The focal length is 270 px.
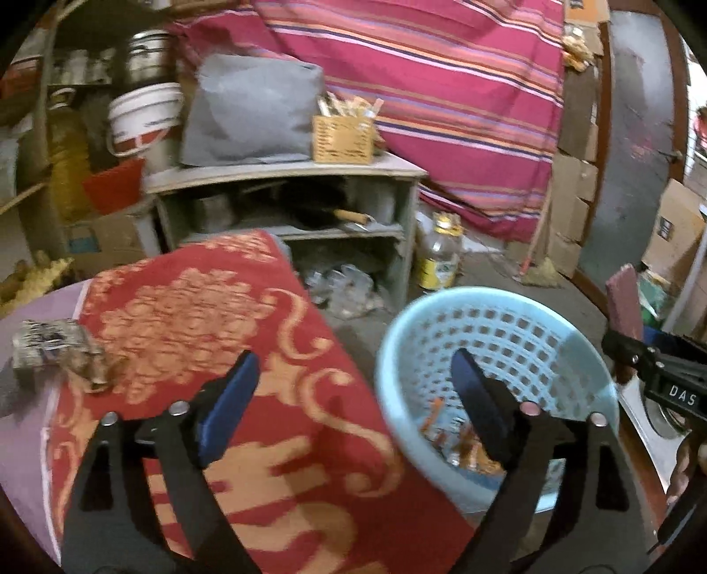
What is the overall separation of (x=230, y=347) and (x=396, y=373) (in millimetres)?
151

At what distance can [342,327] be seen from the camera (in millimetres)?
936

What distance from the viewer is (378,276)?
1.04 metres

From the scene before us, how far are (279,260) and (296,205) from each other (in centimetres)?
47.3

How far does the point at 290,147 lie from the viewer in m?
0.67

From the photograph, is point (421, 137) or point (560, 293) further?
point (560, 293)

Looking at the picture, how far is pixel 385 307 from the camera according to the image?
1.00 meters

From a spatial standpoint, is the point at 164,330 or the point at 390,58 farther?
the point at 390,58

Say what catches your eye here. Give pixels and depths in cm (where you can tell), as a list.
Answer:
- light blue basket (495, 305): 29.3 cm
- crumpled wrapper (53, 349)
- red patterned cloth (186, 336): 23.9 cm
- wooden box (345, 137): 62.8 cm

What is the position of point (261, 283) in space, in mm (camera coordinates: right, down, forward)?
(-110, 2, 315)

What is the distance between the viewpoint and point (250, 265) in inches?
13.72

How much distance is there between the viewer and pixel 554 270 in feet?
3.94

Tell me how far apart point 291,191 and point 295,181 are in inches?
1.53

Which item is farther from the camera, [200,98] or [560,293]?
[560,293]

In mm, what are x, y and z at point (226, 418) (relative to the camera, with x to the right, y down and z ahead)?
(-43, 47, 77)

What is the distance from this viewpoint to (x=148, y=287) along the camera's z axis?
0.30m

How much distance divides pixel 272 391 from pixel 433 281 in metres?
0.94

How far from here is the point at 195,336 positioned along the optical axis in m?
0.24
